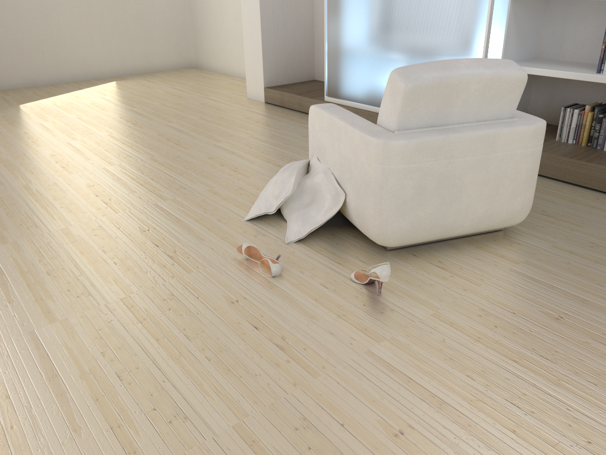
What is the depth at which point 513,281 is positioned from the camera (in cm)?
226

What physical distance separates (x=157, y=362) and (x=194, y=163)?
7.38 feet

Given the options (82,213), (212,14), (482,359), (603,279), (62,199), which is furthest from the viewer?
(212,14)

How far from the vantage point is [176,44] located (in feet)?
26.2

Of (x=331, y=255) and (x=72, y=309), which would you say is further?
(x=331, y=255)

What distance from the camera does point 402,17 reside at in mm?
3982

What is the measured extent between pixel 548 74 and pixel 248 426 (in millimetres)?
3055

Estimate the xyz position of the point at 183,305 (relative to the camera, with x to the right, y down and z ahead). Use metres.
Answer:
(-0.49, 0.32, 2.14)

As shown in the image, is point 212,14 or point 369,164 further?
point 212,14

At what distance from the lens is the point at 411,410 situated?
1594 mm

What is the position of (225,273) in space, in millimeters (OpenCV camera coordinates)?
(-352, 207, 2373)

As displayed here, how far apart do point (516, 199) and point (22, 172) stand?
3.27 metres

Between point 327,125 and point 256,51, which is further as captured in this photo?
point 256,51

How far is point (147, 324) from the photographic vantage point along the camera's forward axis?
2.03 m

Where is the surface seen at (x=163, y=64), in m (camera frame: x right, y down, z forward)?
(-2.11, -2.47, 7.96)

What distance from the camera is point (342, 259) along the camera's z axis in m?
2.47

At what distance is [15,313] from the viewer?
2116mm

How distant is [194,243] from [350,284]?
0.87 m

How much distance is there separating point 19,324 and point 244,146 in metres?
2.49

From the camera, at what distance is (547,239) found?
2616 millimetres

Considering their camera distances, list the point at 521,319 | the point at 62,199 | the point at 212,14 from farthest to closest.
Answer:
the point at 212,14, the point at 62,199, the point at 521,319

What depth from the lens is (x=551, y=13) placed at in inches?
149

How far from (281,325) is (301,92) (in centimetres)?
377
